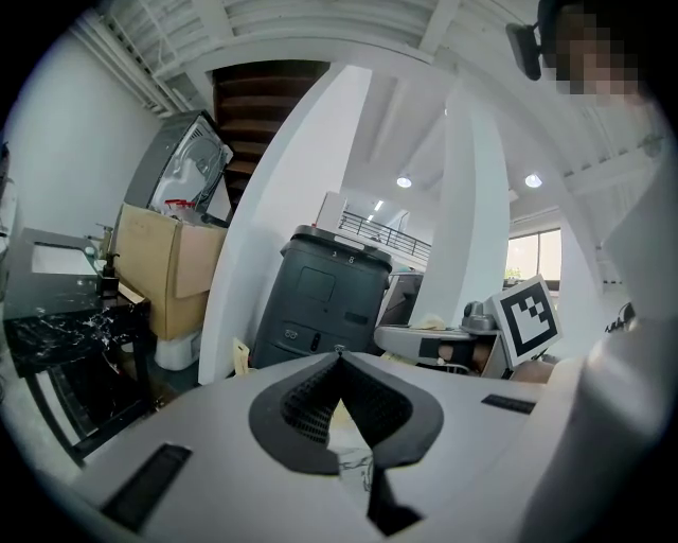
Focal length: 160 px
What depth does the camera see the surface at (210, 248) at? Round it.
53 centimeters
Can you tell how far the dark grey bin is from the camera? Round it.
69 centimeters
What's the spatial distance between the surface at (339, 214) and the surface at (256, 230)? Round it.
146 centimeters
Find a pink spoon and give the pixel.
can't see any pink spoon
